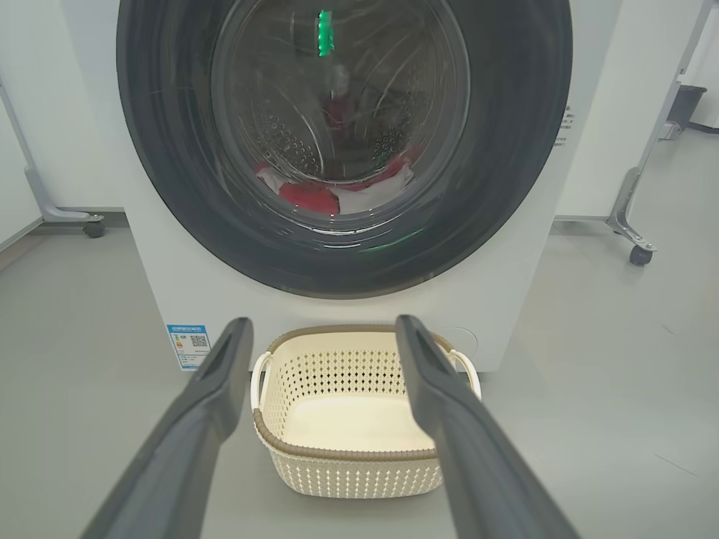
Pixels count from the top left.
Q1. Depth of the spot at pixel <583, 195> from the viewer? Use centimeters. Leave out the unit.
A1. 112.2

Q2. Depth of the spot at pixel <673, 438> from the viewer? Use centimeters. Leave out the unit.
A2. 59.3

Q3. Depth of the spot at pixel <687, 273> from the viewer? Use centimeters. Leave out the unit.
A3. 106.8

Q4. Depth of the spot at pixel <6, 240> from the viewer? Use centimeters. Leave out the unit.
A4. 82.9

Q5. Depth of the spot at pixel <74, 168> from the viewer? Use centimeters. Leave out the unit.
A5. 89.8

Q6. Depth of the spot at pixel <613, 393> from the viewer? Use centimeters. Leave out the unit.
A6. 66.4

